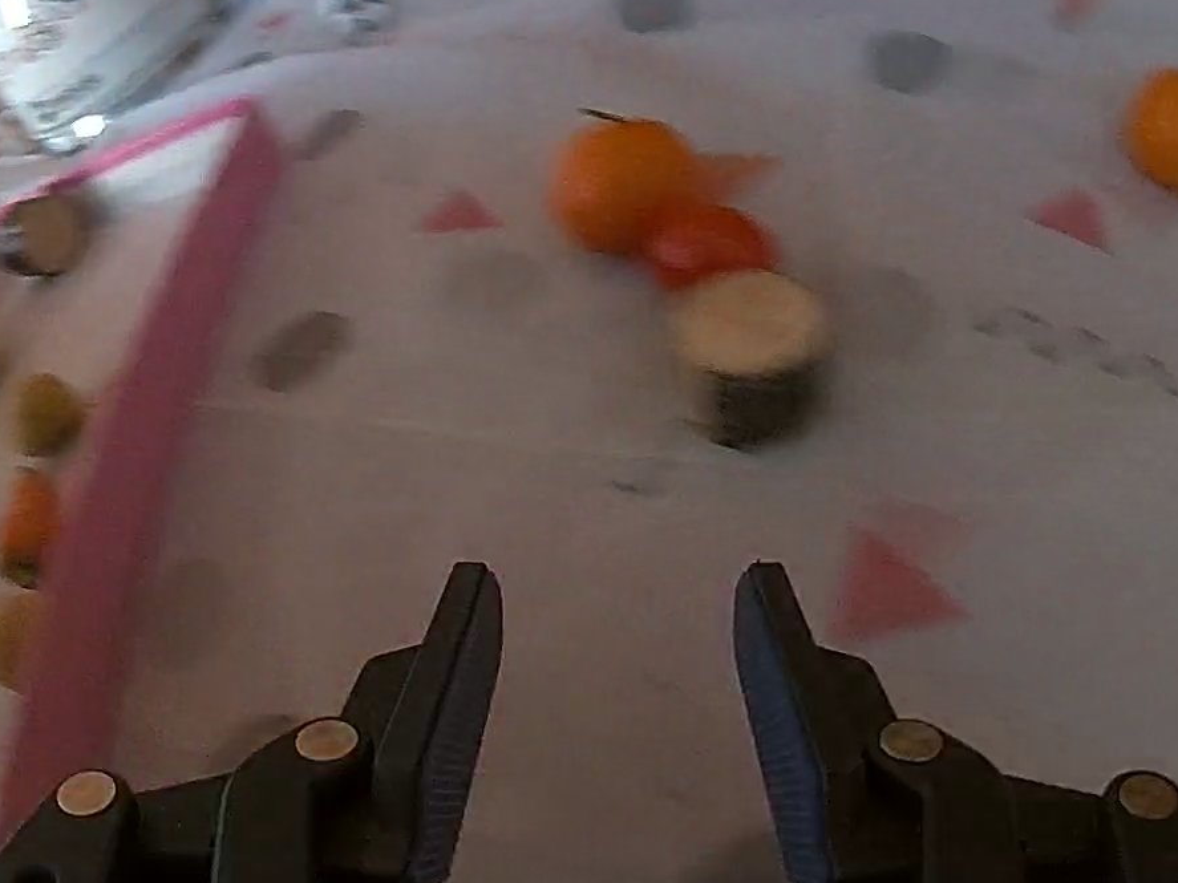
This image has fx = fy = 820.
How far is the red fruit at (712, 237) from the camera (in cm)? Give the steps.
True size: about 2.9 cm
Edges: (643, 253), (762, 227)
Size in the image = sqrt((762 - 643)^2 + (253 - 227)^2) = 122 px
Depth = focal length * true size / size in the image = 820 * 2.9 / 122 = 19.5 cm
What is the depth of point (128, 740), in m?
0.152
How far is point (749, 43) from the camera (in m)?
0.274
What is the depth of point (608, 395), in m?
0.191
